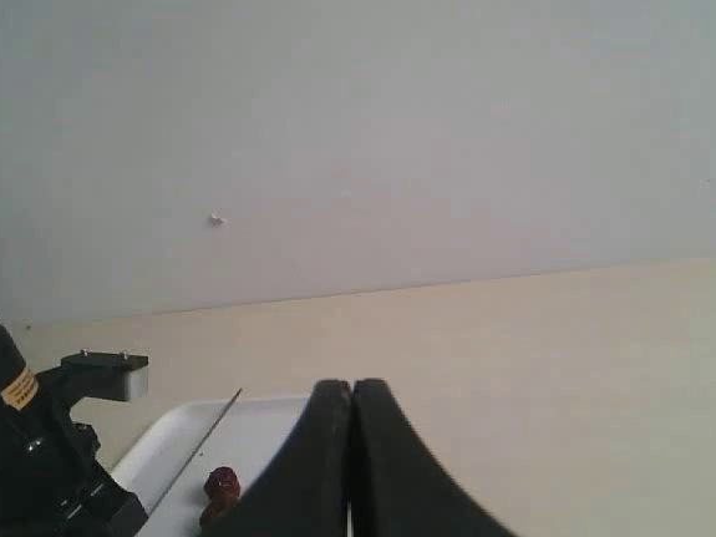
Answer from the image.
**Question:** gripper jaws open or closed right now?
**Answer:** closed

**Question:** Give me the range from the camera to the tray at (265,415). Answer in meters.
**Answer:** 0.536

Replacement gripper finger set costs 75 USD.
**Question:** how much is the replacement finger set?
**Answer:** 75 USD

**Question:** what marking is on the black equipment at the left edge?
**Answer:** an orange label with dark markings

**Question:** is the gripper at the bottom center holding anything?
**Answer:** nothing visible

